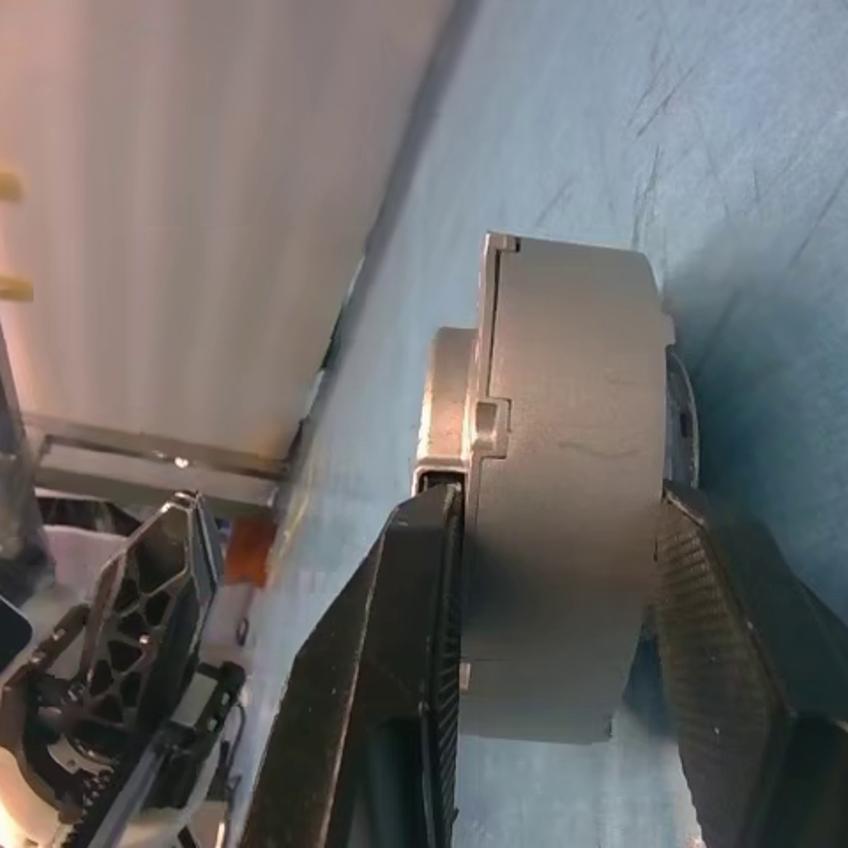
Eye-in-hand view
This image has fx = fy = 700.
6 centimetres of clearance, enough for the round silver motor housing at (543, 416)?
Yes
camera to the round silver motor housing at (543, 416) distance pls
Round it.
4 inches
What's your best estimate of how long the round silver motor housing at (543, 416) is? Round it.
3 inches
